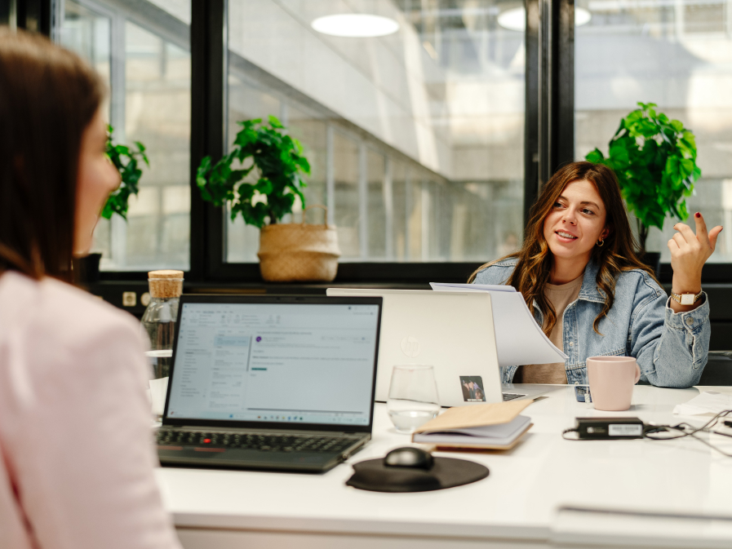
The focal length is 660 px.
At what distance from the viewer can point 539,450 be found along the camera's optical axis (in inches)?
41.2

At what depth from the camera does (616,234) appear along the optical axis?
208cm

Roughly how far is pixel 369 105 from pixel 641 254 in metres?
1.52

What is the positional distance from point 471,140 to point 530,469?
2.28m

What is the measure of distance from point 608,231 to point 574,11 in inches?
50.8

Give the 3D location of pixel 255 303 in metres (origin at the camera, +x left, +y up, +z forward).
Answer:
(0.19, -0.05, 1.14)

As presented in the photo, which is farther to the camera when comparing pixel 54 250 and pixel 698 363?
pixel 698 363

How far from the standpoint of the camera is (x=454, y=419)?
3.57 feet

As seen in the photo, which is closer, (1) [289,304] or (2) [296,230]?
(1) [289,304]

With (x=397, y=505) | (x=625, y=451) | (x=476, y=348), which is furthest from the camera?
(x=476, y=348)

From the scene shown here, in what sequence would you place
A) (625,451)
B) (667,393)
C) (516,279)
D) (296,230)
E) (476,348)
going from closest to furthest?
1. (625,451)
2. (476,348)
3. (667,393)
4. (516,279)
5. (296,230)

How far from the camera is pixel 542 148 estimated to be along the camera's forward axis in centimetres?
290

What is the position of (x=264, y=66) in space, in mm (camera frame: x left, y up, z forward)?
(497, 1021, 3224)

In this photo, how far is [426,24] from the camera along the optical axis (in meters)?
3.07

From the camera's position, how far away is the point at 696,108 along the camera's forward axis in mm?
2823

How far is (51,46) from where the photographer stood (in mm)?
602

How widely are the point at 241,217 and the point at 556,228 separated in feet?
5.25

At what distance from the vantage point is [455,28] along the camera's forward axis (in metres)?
3.03

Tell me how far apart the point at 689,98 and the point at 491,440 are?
2.39 meters

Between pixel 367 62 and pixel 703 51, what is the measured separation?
1.47 m

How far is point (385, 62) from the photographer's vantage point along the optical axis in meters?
3.09

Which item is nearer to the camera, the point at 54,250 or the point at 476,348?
the point at 54,250

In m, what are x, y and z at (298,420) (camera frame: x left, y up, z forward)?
(0.11, -0.24, 1.08)
